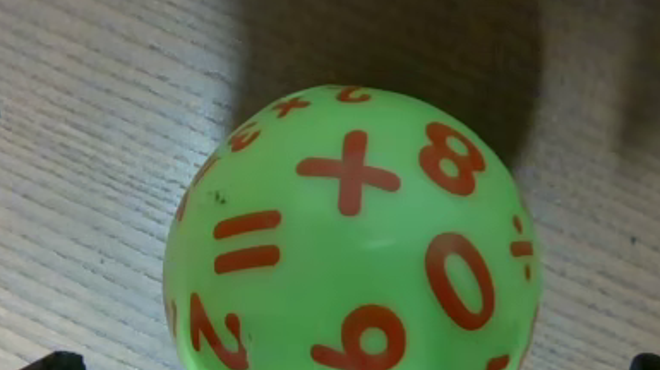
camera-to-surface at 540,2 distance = 11.3 cm
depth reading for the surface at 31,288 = 16.0 cm
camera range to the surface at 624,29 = 11.2 cm
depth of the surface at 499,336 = 7.7 cm
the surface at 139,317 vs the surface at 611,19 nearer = The surface at 611,19
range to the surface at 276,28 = 12.3 cm
